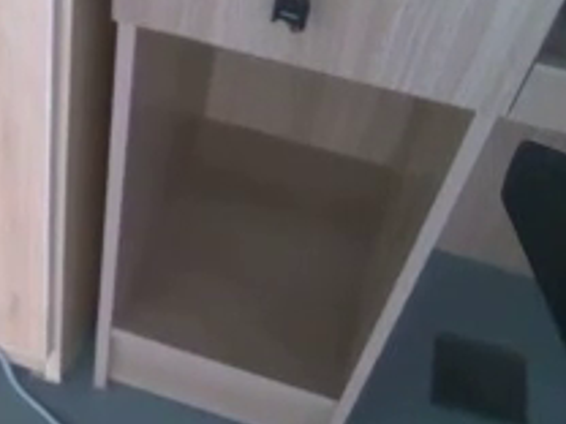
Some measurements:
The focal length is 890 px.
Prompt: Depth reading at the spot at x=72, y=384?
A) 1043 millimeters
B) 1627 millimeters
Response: A

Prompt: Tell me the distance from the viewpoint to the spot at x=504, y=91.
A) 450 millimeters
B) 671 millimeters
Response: B

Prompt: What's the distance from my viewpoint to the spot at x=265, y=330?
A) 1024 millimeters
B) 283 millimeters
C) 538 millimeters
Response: A

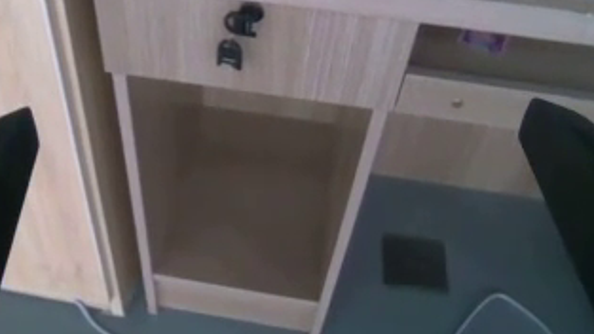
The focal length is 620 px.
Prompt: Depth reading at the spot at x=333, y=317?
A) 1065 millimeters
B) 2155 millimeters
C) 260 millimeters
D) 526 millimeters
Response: A

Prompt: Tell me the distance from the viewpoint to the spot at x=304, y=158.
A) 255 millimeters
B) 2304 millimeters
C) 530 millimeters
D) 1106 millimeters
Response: D

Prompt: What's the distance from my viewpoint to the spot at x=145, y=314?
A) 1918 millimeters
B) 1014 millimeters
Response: B

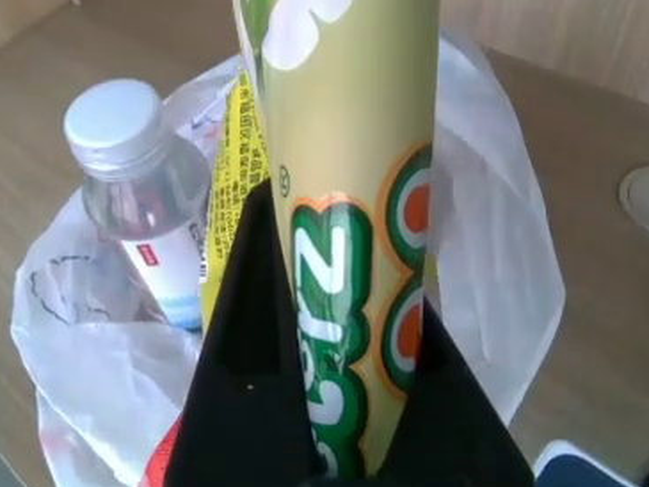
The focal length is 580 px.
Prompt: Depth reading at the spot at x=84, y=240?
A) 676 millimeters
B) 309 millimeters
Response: B

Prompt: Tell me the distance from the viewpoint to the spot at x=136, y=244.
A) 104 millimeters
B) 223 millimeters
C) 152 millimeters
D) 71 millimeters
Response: B

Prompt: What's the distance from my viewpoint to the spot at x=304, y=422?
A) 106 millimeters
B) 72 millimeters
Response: B

